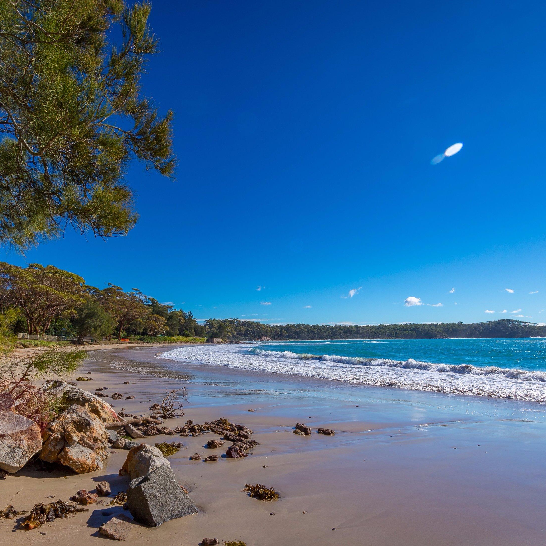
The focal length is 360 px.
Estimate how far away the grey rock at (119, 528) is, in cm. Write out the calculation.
Edges: (102, 524), (128, 538)
True size ≈ 19.2 cm
Apparent size = sqrt((128 - 102)^2 + (538 - 524)^2) = 30 px
Depth = focal length * true size / apparent size = 360 * 19.2 / 30 = 230.4 cm
